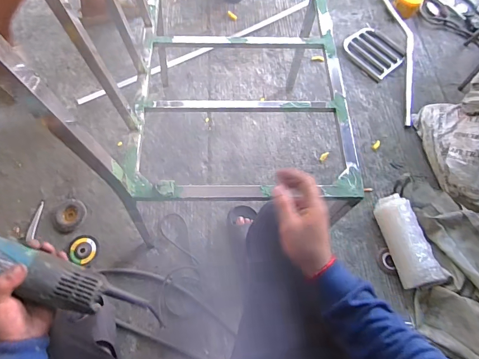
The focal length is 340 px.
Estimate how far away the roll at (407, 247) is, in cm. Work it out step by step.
Endpoints: (379, 198), (429, 286)
Real size ≈ 32.1 cm
Apparent size = √((429 − 379)² + (286 − 198)²) = 101 px
Distance = focal length × real size / apparent size = 340 × 32.1 / 101 = 108.1 cm
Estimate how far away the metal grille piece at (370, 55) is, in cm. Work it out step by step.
Endpoints: (351, 34), (394, 70)
Real size ≈ 25.2 cm
Apparent size = √((394 − 351)² + (70 − 34)²) = 56 px
Distance = focal length × real size / apparent size = 340 × 25.2 / 56 = 153.0 cm
